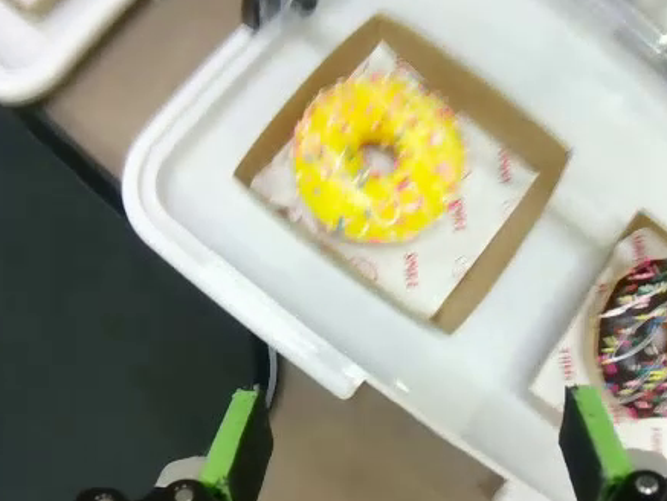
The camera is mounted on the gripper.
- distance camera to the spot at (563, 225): 0.28 metres
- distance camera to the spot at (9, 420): 0.28 metres
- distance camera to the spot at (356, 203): 0.26 metres
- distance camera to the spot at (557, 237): 0.27 metres
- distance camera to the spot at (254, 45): 0.29 metres
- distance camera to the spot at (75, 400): 0.28 metres
